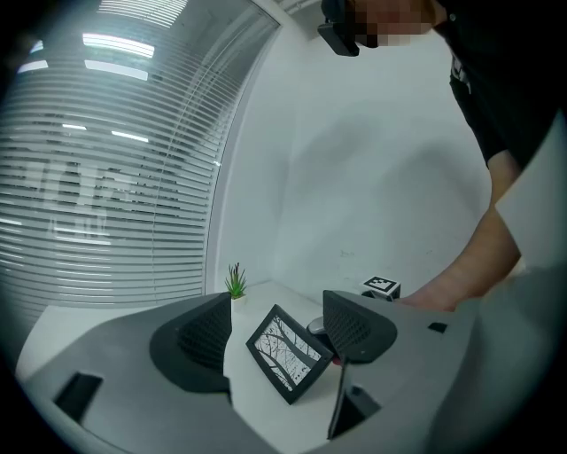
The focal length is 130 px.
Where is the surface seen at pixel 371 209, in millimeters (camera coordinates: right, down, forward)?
(295, -58, 397)

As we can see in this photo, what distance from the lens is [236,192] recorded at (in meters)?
0.434

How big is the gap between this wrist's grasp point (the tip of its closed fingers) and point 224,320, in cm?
6.0

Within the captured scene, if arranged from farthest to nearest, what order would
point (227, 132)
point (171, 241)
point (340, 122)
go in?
point (340, 122), point (227, 132), point (171, 241)

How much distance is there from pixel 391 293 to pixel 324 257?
0.310 metres

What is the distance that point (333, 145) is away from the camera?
1.573ft

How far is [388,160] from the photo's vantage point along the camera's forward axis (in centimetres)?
35.9

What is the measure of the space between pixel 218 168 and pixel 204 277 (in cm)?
35.9

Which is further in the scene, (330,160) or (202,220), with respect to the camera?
(330,160)

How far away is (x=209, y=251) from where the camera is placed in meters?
0.382

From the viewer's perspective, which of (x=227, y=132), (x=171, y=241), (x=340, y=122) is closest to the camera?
(x=171, y=241)

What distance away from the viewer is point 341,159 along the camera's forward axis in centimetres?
46.1

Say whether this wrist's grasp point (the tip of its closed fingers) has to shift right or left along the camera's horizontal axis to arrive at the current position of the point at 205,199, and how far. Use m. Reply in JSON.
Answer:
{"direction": "left", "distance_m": 0.243}

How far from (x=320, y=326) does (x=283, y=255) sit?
41.7 centimetres

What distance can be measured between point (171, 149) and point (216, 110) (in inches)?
7.81

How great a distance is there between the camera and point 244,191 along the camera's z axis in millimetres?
455

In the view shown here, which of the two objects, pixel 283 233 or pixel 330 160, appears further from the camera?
pixel 283 233

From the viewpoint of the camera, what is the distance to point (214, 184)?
0.378 meters

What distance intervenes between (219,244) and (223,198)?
0.150 meters

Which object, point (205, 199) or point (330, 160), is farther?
point (330, 160)

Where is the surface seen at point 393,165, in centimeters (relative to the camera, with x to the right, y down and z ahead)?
(37.1, -20.8, 34.9)

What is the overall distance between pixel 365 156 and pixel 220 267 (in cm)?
64.4

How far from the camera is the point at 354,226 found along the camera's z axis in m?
0.428

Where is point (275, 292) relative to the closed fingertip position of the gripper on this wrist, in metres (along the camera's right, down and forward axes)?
(-0.042, 0.213, 0.405)

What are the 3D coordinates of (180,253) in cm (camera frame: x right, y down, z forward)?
(-30.7, 7.8, 33.7)

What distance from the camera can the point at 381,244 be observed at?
0.373 metres

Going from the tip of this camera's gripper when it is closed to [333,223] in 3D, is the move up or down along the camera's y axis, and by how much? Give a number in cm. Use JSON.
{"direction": "up", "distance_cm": 6.6}
